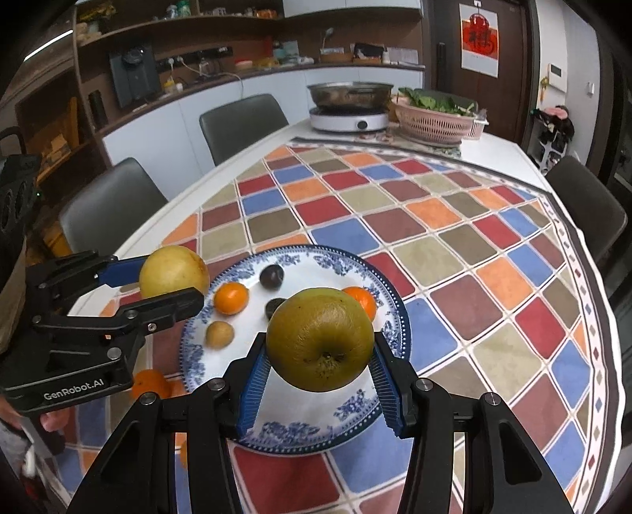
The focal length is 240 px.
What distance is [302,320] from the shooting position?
98 millimetres

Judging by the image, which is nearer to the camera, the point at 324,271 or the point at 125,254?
the point at 324,271

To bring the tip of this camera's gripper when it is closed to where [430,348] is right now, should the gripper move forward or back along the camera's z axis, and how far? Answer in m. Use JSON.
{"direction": "forward", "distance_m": 0.068}

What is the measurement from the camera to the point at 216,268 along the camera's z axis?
291 mm

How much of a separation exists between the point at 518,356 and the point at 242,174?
22.04 inches

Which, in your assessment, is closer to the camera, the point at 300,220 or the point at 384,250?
the point at 384,250

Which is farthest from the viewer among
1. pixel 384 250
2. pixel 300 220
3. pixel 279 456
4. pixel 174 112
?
pixel 174 112

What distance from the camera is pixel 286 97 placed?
133.1 centimetres

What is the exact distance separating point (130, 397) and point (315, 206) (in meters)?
0.35

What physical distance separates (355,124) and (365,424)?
653 millimetres

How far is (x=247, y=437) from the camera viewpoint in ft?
0.48

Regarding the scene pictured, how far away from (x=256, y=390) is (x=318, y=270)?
0.601 feet

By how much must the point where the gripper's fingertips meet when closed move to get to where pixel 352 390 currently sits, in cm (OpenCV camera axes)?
(2.4, 5.5, 4.5)

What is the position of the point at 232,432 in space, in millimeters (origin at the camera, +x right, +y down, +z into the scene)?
(-27, 50, 61)

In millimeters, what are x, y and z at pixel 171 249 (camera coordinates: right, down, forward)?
(-95, -15, 136)

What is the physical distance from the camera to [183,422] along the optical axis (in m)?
0.06

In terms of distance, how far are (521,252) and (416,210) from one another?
178mm

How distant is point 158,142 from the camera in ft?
2.40

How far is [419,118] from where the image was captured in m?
0.47

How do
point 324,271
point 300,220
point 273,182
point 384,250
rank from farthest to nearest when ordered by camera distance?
point 273,182 > point 300,220 > point 384,250 > point 324,271

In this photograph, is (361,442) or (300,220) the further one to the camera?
(300,220)

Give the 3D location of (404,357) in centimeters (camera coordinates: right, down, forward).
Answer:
(6.8, 6.8, 18.0)

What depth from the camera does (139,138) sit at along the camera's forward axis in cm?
64.2

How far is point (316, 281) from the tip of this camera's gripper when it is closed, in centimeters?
12.9

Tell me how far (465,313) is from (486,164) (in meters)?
0.49

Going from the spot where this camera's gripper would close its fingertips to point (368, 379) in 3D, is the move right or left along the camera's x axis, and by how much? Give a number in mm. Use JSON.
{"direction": "right", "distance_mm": 37}

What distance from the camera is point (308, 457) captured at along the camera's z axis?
145 mm
